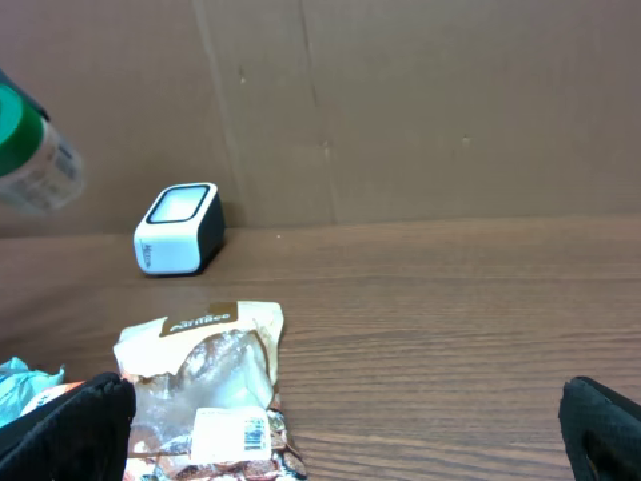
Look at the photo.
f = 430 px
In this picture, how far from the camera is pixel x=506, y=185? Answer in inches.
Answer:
roughly 22.3 inches
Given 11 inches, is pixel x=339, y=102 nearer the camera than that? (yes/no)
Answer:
no
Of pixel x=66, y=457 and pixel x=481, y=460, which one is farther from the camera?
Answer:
pixel x=481, y=460
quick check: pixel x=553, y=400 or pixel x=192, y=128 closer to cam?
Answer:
pixel x=553, y=400
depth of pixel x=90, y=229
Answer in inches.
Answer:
roughly 31.5 inches
